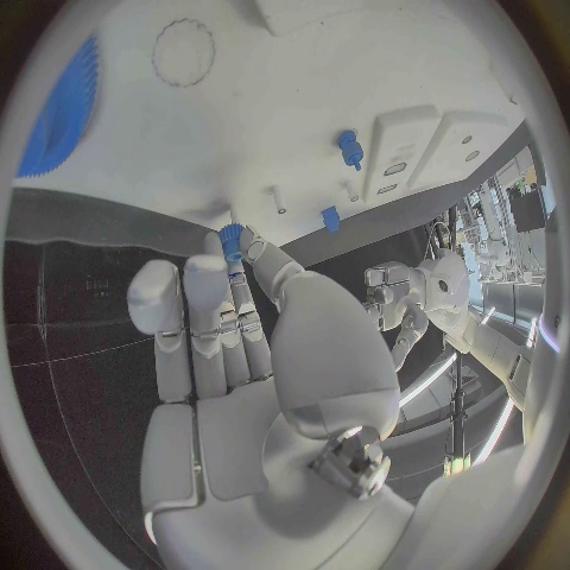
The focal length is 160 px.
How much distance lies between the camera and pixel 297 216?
19.5 cm

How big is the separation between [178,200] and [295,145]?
0.297ft

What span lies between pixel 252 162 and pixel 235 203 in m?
0.044

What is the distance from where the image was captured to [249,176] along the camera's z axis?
107 millimetres

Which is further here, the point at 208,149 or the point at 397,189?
the point at 397,189

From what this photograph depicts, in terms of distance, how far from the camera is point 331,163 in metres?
0.114

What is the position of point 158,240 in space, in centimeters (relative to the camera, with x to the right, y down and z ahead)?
(-13.0, -3.8, 14.1)

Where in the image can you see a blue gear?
(65, 107)

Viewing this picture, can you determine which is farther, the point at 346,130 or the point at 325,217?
the point at 325,217

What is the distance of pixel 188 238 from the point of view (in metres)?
0.162

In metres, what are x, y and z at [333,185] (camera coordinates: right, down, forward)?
(0.054, -0.080, 0.146)

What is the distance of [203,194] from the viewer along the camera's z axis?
0.107 metres

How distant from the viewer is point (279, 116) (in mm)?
68

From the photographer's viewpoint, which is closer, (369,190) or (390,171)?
(390,171)

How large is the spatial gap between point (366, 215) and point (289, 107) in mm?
237

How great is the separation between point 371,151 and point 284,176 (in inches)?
2.94

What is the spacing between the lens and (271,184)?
124 mm

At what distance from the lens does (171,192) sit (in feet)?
0.302
